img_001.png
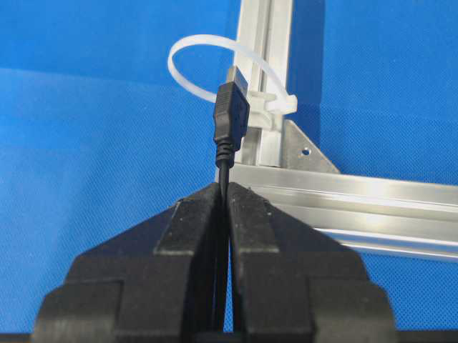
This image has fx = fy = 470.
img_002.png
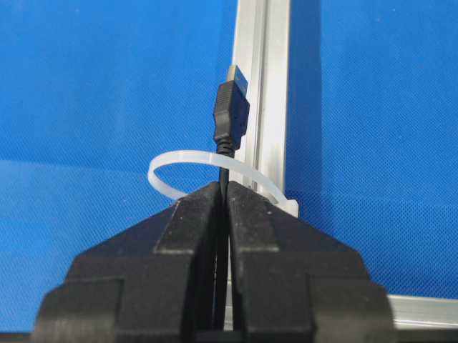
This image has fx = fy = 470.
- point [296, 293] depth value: 79 mm
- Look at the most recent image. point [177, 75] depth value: 271 mm
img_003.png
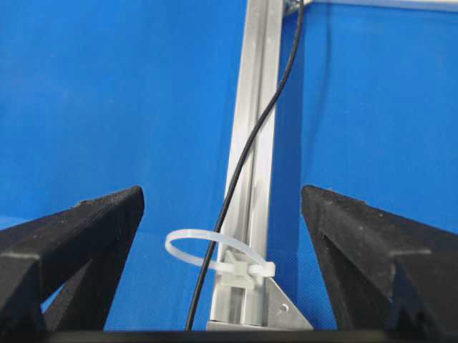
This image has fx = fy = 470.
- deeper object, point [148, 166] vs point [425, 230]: Point [148, 166]
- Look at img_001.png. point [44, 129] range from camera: 263 mm
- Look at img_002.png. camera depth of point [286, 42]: 246 mm
